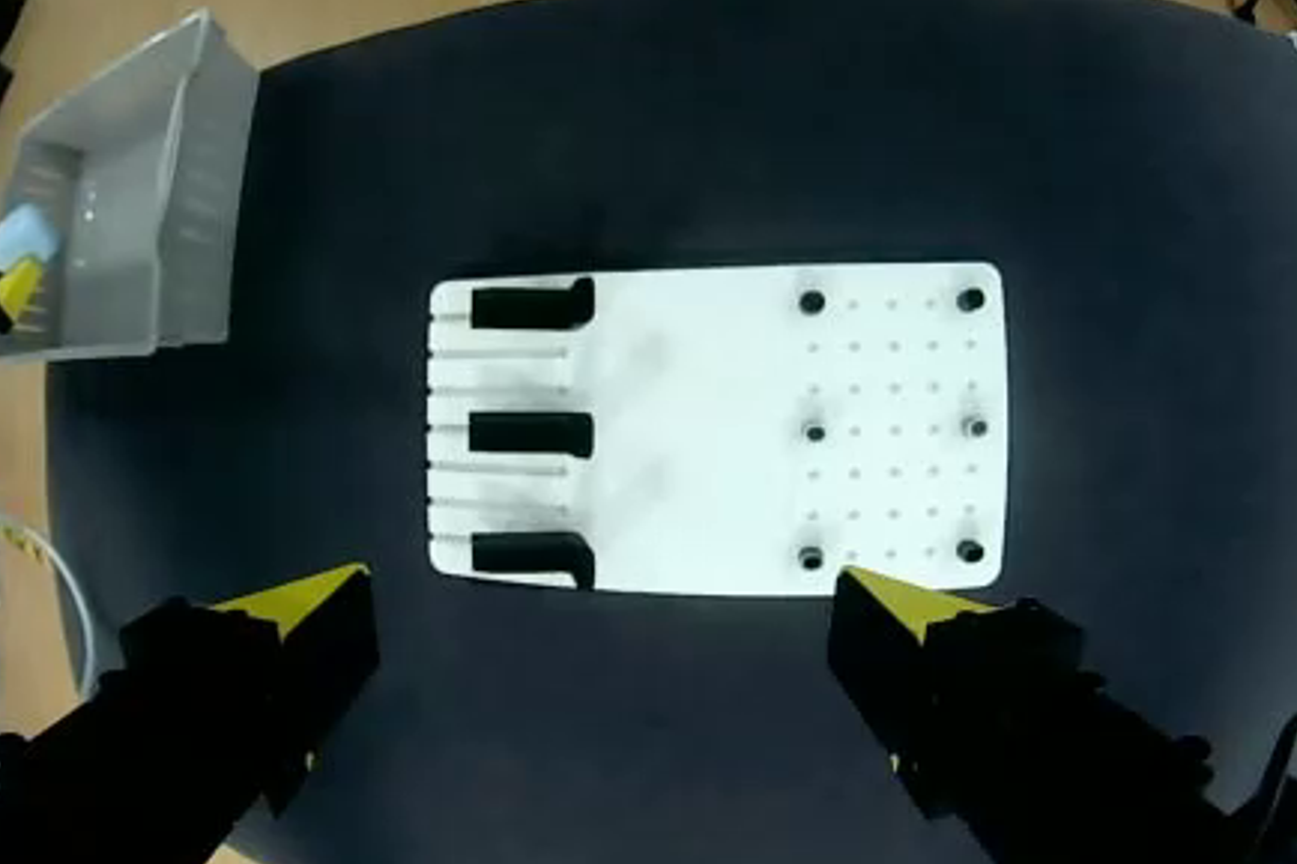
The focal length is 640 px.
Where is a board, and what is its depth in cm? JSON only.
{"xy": [730, 426], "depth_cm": 29.6}
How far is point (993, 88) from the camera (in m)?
0.28
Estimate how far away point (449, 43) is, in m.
0.36
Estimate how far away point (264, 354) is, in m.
0.37
